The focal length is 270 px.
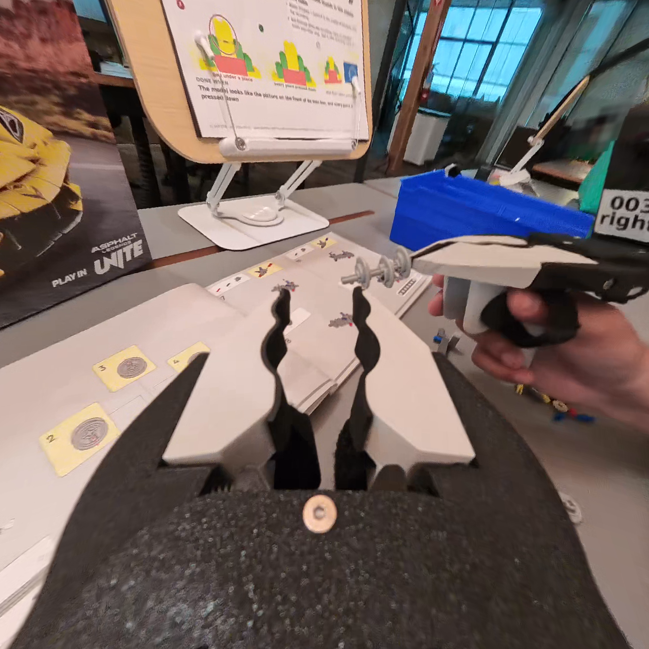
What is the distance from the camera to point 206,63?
0.271 metres

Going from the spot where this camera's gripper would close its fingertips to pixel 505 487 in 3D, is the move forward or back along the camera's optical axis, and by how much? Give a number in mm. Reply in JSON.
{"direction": "back", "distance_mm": 95}

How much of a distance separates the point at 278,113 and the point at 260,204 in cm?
20.6

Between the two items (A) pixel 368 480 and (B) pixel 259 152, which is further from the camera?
(B) pixel 259 152

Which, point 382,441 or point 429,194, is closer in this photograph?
point 382,441

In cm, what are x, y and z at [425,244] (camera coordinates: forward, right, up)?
(47.2, 17.4, 13.8)

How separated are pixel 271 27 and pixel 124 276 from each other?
0.325 metres

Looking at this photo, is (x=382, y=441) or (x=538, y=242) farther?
(x=538, y=242)

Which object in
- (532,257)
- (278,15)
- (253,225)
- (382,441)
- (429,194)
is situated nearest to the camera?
(382,441)

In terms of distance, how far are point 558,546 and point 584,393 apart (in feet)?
0.731

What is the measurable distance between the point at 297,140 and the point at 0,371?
1.193 feet

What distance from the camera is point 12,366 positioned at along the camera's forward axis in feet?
0.670

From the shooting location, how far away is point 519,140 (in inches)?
171.65

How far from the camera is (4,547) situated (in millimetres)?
136

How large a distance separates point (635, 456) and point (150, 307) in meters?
0.463

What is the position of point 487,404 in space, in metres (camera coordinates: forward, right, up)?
(0.076, 0.046, -0.022)

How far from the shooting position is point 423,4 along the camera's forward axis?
441.9cm

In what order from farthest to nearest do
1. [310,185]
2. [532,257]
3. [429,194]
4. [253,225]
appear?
[310,185]
[253,225]
[429,194]
[532,257]

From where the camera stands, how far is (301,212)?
0.533m

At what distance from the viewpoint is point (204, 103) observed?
0.905 feet

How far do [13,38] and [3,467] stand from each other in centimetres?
27.5

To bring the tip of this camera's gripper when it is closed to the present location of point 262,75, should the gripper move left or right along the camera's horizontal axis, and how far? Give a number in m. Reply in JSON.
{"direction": "left", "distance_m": 0.071}

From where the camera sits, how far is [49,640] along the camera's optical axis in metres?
0.039

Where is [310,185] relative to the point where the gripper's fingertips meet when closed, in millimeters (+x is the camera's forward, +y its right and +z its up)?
(2739, -153, 1466)

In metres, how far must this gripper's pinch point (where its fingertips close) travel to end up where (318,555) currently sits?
0.120

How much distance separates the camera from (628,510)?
20.4 cm

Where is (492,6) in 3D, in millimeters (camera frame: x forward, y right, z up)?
(4812, 2966, 5619)
